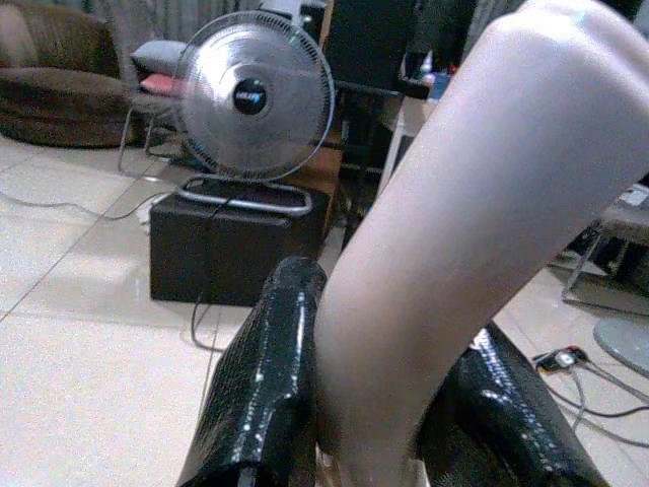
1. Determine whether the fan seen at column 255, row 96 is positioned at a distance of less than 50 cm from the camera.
no
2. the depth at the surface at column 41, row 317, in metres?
Somewhere near 1.010 m.
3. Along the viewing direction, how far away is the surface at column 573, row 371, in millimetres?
The depth is 1181 mm.
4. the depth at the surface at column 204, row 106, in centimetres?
Around 104.5 cm.
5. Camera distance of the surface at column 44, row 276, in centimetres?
I'd estimate 114.5 cm.
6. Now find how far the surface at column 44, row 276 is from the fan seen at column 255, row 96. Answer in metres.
That's roughly 0.777 m.
